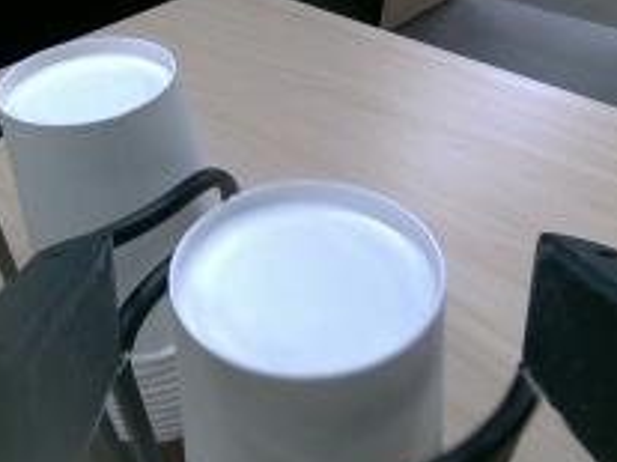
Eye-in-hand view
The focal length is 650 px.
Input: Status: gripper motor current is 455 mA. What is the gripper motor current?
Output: The gripper motor current is 455 mA.
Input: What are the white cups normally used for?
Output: Holding drinks
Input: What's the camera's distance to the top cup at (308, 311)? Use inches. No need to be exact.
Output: 5 inches.
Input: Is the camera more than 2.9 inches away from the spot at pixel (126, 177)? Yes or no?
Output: Yes.
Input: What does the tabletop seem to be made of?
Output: Light-coloured wood or laminate
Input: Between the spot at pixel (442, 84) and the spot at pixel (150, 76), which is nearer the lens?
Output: The spot at pixel (150, 76).
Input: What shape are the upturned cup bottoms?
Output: Round
